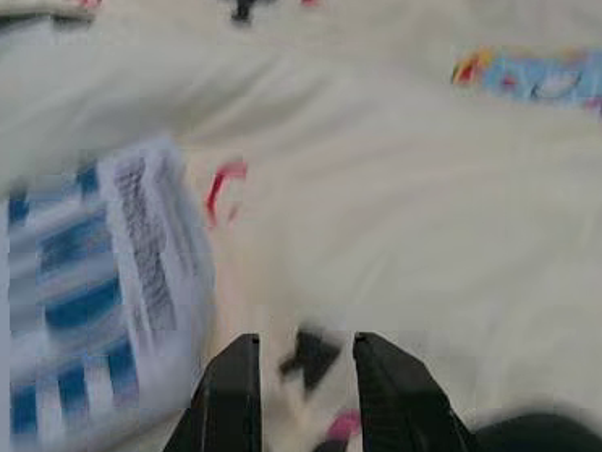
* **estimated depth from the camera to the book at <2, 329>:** 20.2 centimeters
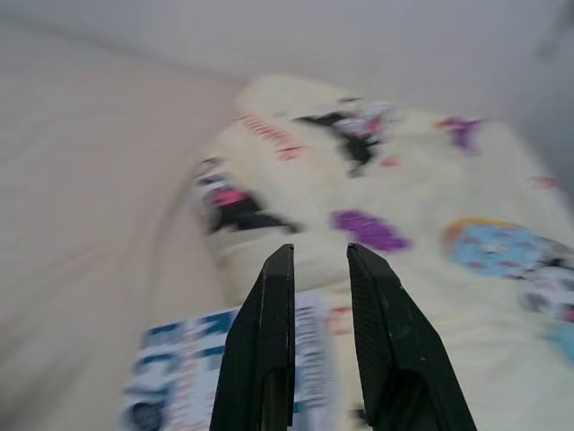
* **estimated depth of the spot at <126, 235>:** 49.1 centimeters
